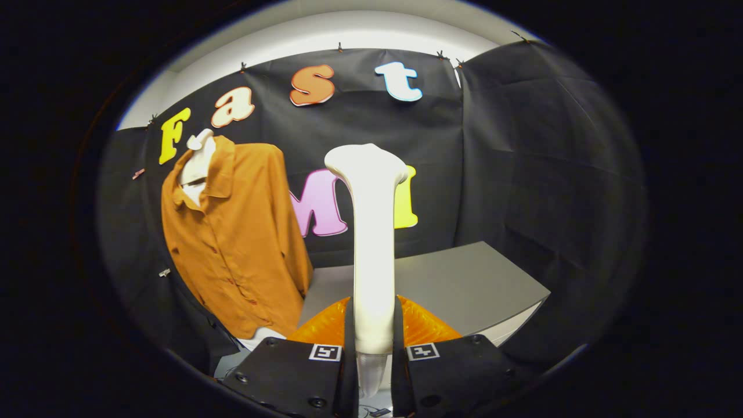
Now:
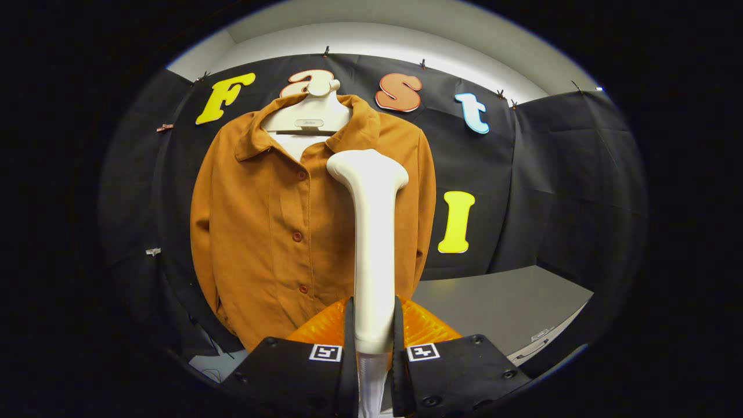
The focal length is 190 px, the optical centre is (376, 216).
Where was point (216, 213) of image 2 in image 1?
[178, 243]
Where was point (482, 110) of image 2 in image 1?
[412, 76]
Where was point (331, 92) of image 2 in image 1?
[204, 143]
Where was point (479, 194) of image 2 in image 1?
[421, 163]
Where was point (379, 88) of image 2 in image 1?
[292, 88]
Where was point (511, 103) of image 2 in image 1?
[455, 62]
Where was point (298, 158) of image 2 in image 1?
[198, 203]
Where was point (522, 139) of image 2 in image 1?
[471, 97]
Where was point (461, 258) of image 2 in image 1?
[412, 232]
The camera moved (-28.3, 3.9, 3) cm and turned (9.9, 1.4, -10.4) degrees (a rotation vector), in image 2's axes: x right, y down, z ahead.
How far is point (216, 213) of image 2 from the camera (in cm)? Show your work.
In image 1: (178, 243)
Lens distortion: too large to triangulate
Depth ≈ 23.2 cm
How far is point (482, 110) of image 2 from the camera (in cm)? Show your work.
In image 1: (412, 76)
Lens distortion: too large to triangulate
Depth ≈ 73.6 cm
